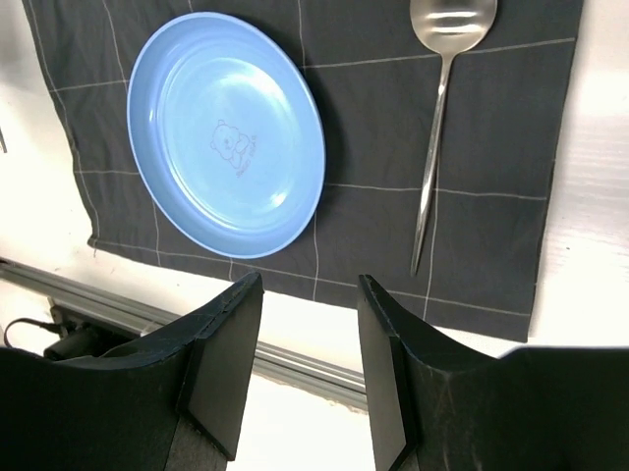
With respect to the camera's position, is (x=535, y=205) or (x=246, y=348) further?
(x=535, y=205)

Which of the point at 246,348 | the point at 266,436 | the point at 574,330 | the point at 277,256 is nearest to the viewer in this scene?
the point at 246,348

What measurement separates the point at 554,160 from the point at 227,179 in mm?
259

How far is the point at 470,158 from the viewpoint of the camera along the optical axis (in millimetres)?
257

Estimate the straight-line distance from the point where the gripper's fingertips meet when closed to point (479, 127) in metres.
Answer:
0.169

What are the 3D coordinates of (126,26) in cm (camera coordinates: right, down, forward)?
(-17.4, -18.2, 33.6)

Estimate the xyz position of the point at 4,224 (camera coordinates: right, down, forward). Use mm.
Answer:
(-481, -13, 575)

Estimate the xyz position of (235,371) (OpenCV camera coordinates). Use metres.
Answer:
(-0.024, 0.039, 0.107)

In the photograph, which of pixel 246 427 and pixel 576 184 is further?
pixel 246 427

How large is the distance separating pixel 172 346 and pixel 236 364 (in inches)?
1.37

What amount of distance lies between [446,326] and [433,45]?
0.207 m

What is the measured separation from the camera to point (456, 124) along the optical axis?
253 millimetres

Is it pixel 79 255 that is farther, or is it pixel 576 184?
pixel 79 255

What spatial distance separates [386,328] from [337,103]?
0.736 ft

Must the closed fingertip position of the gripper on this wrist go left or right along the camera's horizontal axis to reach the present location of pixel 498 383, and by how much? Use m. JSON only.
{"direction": "right", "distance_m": 0.023}

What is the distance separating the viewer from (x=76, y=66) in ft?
1.240

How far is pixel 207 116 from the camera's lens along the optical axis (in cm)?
33.6

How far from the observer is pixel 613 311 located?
0.848 feet

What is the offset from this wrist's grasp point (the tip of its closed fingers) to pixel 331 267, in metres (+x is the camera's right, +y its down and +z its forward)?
(0.013, 0.011, 0.189)

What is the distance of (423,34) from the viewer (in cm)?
23.9

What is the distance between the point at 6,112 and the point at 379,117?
0.473 m

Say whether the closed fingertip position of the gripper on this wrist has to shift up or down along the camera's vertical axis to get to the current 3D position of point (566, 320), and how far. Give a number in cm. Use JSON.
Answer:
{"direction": "down", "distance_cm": 4.4}

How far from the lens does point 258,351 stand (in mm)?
434

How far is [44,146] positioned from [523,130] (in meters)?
0.513

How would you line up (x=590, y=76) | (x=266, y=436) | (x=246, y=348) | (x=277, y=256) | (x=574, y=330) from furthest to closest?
(x=266, y=436) → (x=277, y=256) → (x=574, y=330) → (x=590, y=76) → (x=246, y=348)

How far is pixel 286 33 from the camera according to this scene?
27.7 cm

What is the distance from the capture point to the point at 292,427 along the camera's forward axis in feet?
1.469
